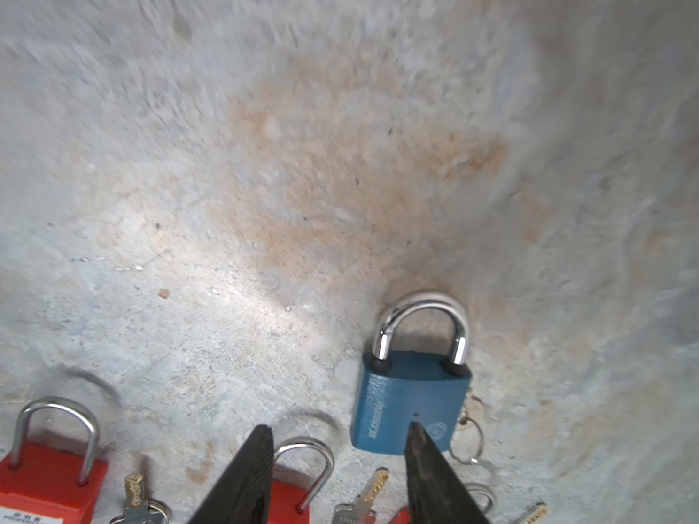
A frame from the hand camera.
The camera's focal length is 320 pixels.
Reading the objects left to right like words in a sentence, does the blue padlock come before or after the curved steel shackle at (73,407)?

after

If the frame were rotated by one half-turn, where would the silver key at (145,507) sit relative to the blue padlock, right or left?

right

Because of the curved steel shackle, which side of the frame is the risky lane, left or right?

left

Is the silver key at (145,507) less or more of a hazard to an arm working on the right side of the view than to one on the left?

less

